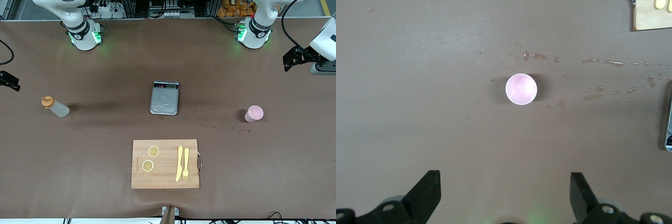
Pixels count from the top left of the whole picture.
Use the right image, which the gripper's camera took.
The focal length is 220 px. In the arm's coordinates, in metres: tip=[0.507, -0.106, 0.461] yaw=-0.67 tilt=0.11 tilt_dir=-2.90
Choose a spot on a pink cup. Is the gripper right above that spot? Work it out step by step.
Pink cup: pixel (521, 89)
Going straight down, the gripper lands at: (526, 98)
Gap right in the image ≈ -0.013 m
Gap up in the image ≈ 0.023 m
Image right, in the arm's axes = (cos(yaw), sin(yaw)) = (cos(-0.67), sin(-0.67)) = (0.784, -0.621)
Image up, in the arm's axes = (-sin(yaw), cos(yaw)) = (0.621, 0.784)
Move = gap right × image right + gap up × image up = -0.013 × (0.784, -0.621) + 0.023 × (0.621, 0.784) = (0.004, 0.026) m
Target = tip + move = (0.507, -0.106) + (0.004, 0.026) = (0.511, -0.080) m
Length of the move = √(0.004² + 0.026²) = 0.026 m
Lined up (within 0.02 m)? 0.026 ≥ 0.02, so no
